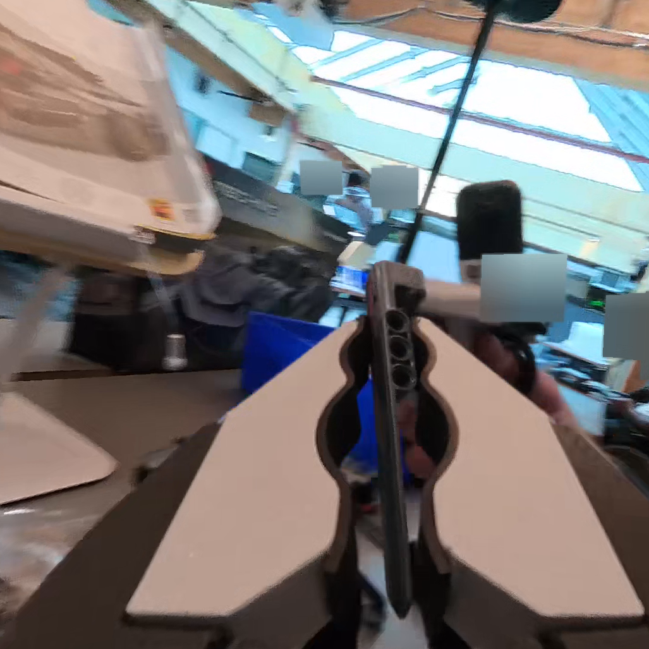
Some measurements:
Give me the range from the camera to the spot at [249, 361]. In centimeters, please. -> 66.9
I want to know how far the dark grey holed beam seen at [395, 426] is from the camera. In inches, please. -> 4.7
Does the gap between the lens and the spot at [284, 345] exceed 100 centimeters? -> no
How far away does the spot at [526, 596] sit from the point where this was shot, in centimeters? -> 5.8
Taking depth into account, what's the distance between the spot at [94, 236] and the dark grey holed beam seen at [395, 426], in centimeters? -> 28.2
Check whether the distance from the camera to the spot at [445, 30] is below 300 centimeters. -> no
